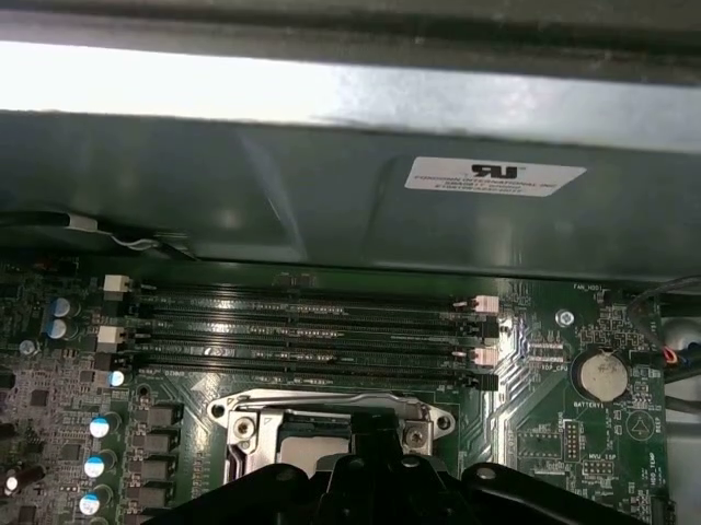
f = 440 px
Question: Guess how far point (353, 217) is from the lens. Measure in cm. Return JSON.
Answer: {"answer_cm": 11.6}

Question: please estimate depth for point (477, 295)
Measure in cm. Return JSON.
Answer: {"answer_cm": 17.3}

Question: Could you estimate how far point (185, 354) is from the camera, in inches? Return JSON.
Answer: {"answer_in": 7.2}

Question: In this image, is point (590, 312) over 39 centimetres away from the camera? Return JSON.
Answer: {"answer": false}

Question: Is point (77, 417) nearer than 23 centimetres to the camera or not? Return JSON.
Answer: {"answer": true}

